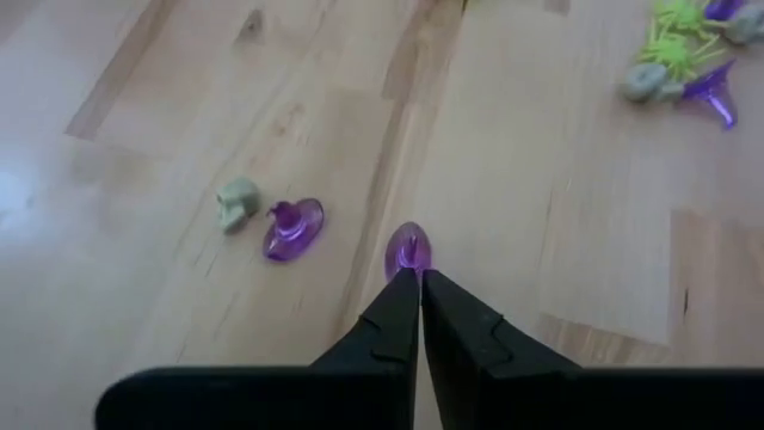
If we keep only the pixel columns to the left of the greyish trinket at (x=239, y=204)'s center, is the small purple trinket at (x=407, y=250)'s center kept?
no

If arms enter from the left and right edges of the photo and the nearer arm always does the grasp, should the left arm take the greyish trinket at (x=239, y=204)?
yes

